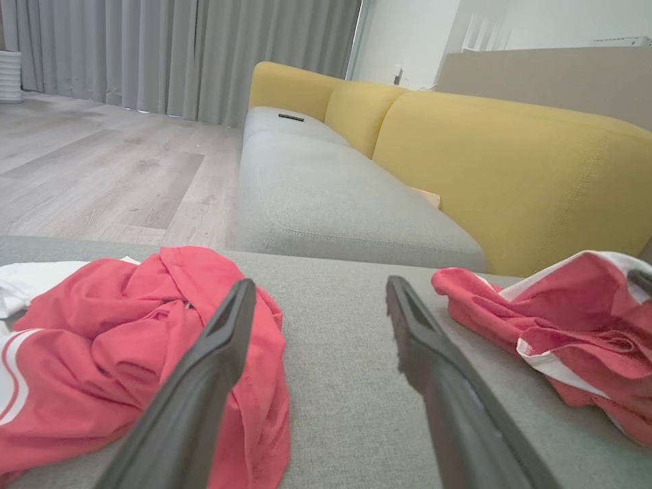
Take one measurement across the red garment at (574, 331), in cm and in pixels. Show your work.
Actual size ≈ 12.2 cm
Endpoints: (543, 374), (630, 256)
Size in the image = sqrt((630 - 543)^2 + (374 - 256)^2) = 147 px
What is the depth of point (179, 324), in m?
0.194
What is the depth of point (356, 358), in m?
0.290
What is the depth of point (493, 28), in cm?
163.9
